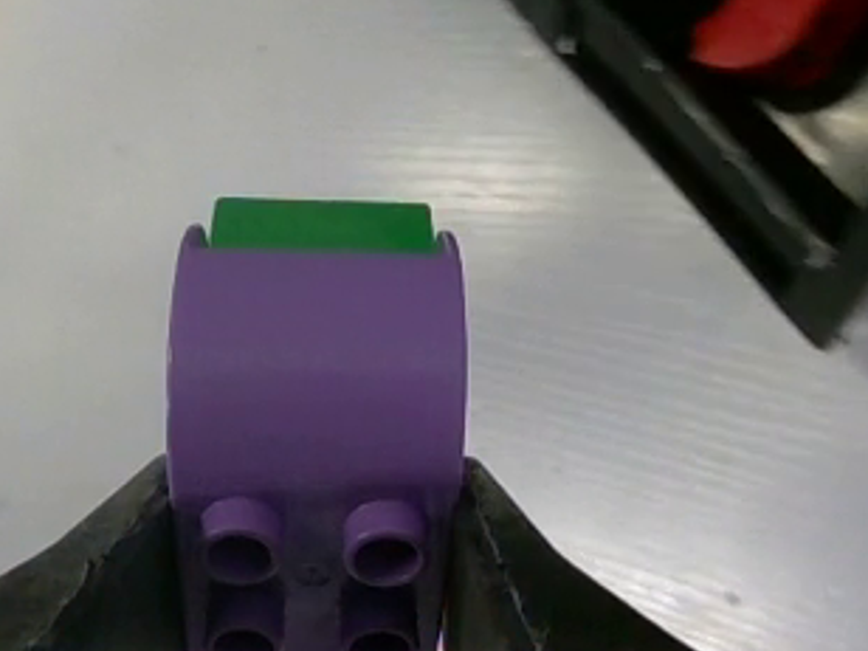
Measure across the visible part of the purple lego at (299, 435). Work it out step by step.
Physical span ≈ 3.2 cm
Endpoints: (166, 433), (464, 439)
Apparent span = √((464 − 166)² + (439 − 433)²) = 298 px
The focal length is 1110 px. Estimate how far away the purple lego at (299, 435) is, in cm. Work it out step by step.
Distance from the camera = focal length × physical span ÷ apparent span = 1110 × 3.2 ÷ 298 = 11.9 cm
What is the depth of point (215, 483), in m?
0.12
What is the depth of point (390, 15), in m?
0.37
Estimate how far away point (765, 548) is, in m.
0.29
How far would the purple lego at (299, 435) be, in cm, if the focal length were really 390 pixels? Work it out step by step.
Distance from the camera = focal length × physical span ÷ apparent span = 390 × 3.2 ÷ 298 = 4.2 cm
